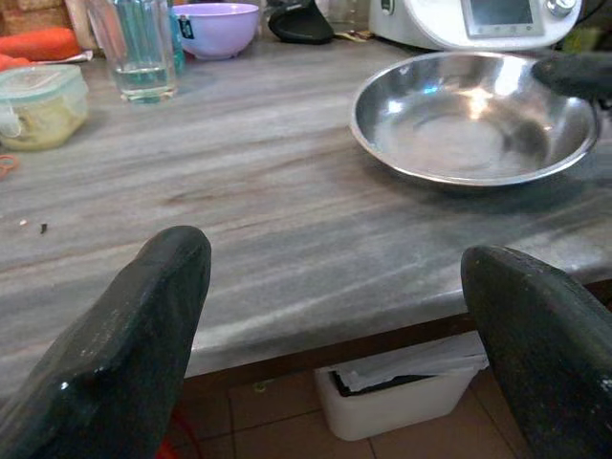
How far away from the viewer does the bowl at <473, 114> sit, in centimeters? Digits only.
30.7
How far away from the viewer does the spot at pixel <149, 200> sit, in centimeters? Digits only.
23.2
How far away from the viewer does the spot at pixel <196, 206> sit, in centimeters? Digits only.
22.5
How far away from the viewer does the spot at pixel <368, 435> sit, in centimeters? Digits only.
82.1
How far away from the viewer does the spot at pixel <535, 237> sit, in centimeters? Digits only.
19.4
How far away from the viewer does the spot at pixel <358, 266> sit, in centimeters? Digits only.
18.0
